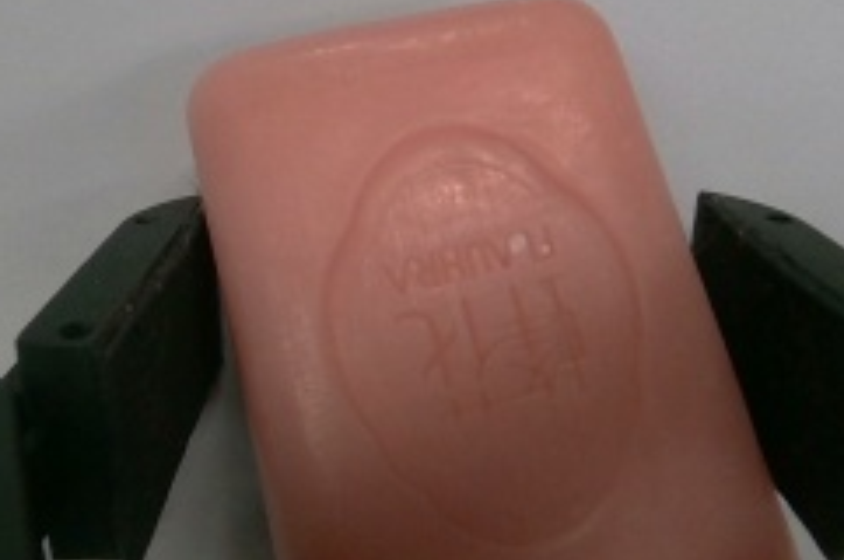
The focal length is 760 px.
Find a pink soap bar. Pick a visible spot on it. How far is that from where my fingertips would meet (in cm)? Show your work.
Where the fingertips would meet: pixel (439, 253), depth ~ 11.4 cm
Pink soap bar: pixel (516, 477), depth ~ 6.8 cm
Ahead = object depth - fingertip depth = 6.8 - 11.4 = -4.6 cm
Right of the fingertips ~ 0.3 cm
Down from the fingertips ~ 1.7 cm
Distance = sqrt(ahead**2 + right**2 + down**2) = sqrt((-4.6)**2 + 0.3**2 + 1.7**2) = 4.9 cm
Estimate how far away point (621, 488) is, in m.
0.07
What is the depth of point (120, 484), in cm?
6.7
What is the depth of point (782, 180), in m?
0.12
